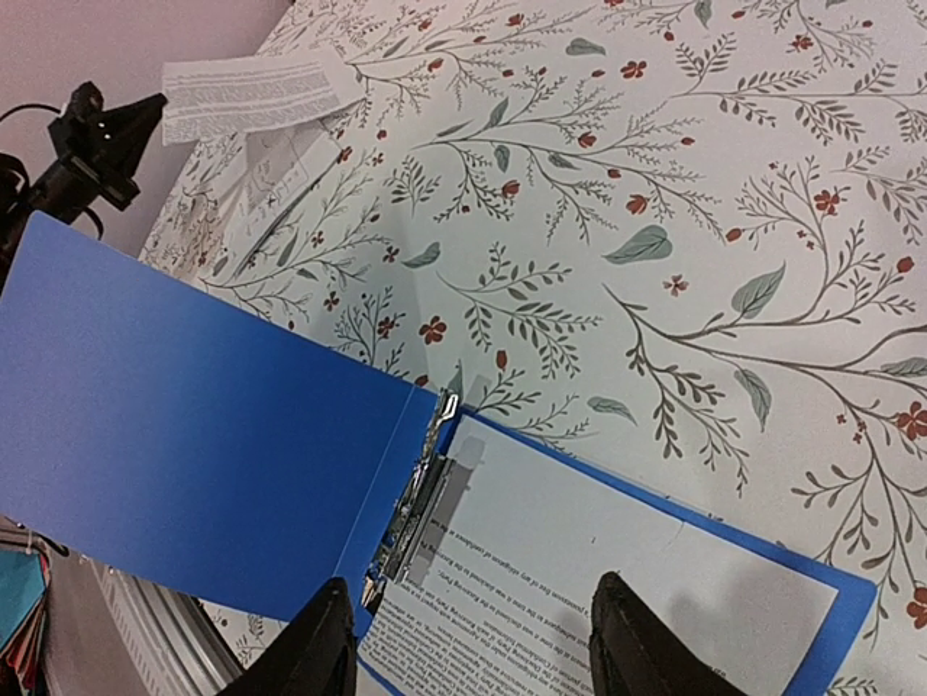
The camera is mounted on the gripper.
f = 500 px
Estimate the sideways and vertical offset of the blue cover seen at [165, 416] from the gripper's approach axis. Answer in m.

left: 0.148 meters, down: 0.033 meters

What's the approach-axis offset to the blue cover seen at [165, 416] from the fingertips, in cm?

roughly 11.5 centimeters

